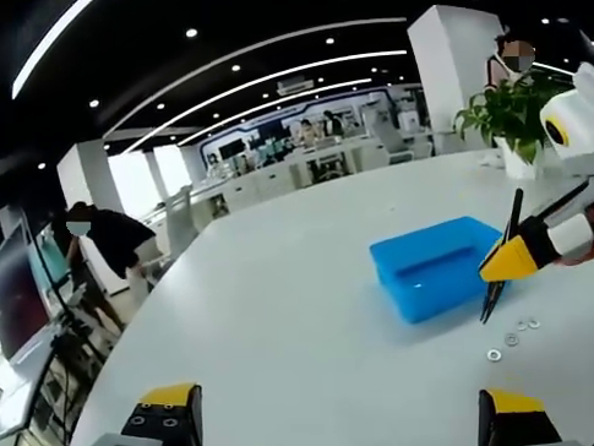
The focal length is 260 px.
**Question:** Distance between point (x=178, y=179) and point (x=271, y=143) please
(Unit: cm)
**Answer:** 222.6 cm

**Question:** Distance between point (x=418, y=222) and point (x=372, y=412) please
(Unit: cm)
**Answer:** 39.9 cm

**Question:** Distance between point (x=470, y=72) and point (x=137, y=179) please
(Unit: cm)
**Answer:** 546.0 cm

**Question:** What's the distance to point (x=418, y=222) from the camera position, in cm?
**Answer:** 48.4 cm

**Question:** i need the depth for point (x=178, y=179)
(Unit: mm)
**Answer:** 5362 mm

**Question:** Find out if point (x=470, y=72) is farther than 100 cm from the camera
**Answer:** yes

